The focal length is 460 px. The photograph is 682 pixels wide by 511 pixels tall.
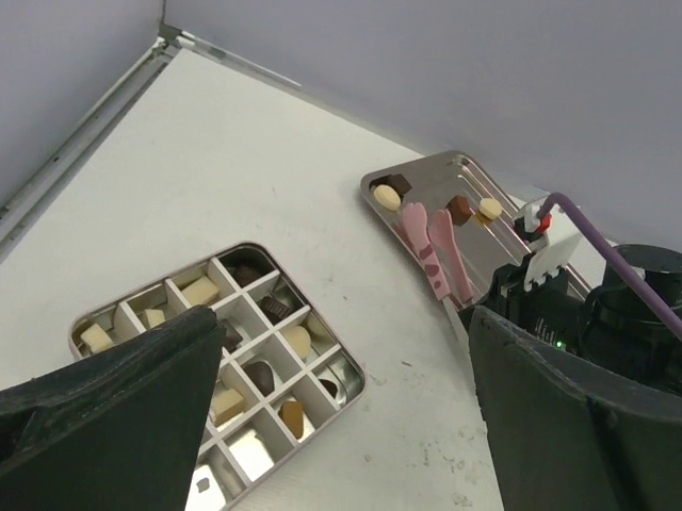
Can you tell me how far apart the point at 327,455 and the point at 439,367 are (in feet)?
0.531

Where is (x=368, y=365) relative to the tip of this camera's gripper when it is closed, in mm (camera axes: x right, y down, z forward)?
(29, 95, 327)

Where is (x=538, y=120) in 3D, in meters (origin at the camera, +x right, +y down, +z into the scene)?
(0.294, -0.200, 0.674)

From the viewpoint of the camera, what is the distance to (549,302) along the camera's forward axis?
0.403 m

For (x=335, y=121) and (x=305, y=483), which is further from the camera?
(x=335, y=121)

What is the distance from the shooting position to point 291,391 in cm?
41.2

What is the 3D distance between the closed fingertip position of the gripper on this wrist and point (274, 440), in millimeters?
266

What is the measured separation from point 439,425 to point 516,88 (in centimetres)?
47.3

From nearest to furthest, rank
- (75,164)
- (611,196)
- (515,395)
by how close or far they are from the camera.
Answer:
(515,395) < (75,164) < (611,196)

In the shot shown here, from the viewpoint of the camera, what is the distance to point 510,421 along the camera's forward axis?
106 millimetres

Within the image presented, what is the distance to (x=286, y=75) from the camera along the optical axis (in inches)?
27.80

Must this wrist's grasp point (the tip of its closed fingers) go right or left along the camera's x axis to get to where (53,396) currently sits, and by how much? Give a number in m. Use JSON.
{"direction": "left", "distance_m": 0.047}

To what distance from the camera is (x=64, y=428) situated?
0.072 m

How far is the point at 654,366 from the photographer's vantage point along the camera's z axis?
0.323m

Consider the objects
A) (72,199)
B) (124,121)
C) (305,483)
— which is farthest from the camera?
(124,121)

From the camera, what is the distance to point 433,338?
523 millimetres

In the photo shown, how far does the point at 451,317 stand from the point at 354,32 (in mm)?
410

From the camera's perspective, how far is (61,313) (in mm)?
405

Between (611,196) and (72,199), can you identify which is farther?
(611,196)

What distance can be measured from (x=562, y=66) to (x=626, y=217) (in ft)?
1.027

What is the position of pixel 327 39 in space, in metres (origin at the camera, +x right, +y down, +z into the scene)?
(-0.018, -0.304, 0.653)

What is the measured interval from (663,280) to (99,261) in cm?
47.3

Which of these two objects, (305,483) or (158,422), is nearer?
(158,422)

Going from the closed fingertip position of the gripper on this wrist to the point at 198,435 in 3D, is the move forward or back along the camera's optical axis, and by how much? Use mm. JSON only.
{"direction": "back", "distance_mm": 20}

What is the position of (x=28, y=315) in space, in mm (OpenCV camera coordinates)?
(-264, 51, 395)

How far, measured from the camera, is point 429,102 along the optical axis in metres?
0.691

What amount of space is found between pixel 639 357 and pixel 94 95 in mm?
644
